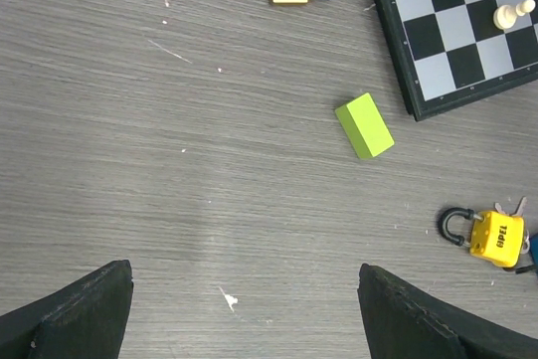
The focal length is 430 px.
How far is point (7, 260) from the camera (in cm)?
30.9
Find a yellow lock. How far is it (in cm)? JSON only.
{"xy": [495, 244], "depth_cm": 39.5}
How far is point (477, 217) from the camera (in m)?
0.406
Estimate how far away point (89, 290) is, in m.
0.110
